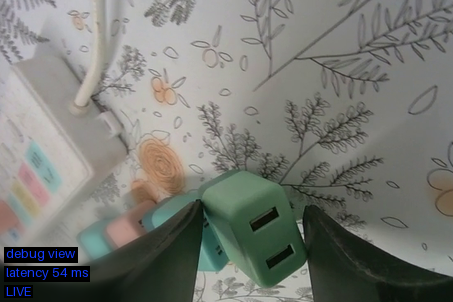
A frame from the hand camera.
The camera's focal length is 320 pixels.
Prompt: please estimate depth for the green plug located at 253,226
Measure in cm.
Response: ~12.7 cm

